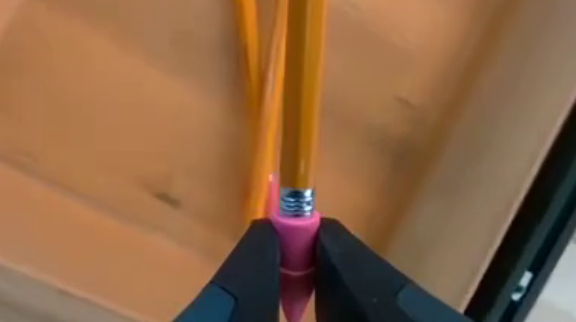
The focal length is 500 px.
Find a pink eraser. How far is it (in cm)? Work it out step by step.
Location: (295, 227)
Edge pixels: (295, 219), (299, 321)
Apparent span = sqrt((299 - 295)**2 + (321 - 219)**2) = 102 px
True span ~ 2.1 cm
Depth = focal length * true span / apparent span = 500 * 2.1 / 102 = 10.3 cm
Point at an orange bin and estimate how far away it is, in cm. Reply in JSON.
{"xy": [29, 124], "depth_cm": 19.3}
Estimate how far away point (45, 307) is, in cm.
20.2
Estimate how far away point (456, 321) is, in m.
0.065
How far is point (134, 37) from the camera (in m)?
0.197
